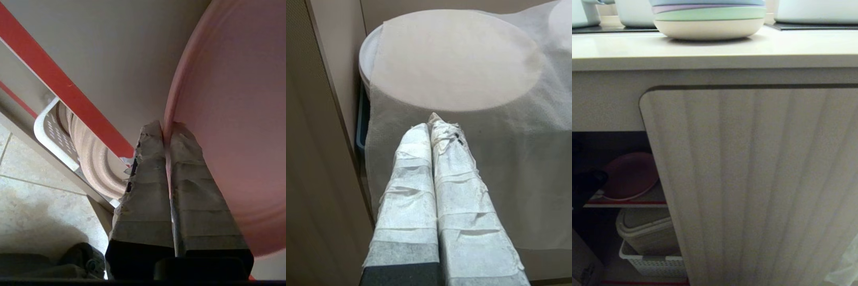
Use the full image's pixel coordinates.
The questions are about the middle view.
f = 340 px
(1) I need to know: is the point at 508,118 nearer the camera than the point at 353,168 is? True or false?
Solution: True.
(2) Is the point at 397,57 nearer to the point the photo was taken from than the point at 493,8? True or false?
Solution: True.
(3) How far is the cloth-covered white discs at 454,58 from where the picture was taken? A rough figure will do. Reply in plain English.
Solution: The camera sees the cloth-covered white discs at 454,58 at a depth of 17 in.
